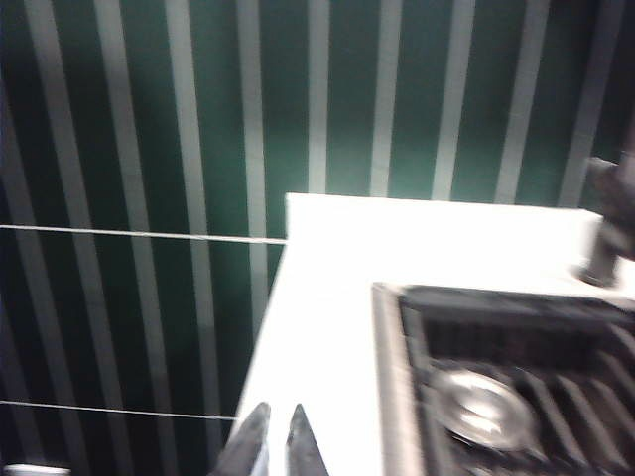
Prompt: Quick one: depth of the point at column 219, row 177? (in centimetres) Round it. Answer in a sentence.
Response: The point at column 219, row 177 has a depth from the camera of 56 cm.

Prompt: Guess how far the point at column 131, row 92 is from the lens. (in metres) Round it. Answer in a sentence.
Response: The point at column 131, row 92 is at a depth of 0.53 m.

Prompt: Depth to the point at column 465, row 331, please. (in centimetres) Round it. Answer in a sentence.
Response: From where the picture was taken, the point at column 465, row 331 is about 44 cm away.

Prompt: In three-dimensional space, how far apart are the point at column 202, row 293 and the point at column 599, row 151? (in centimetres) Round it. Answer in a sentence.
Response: From the point at column 202, row 293 to the point at column 599, row 151 it is 53 cm.

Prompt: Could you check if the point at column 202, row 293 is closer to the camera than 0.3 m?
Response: No.

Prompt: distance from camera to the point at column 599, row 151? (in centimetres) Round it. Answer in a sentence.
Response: Relative to the camera, the point at column 599, row 151 sits at a depth of 53 cm.

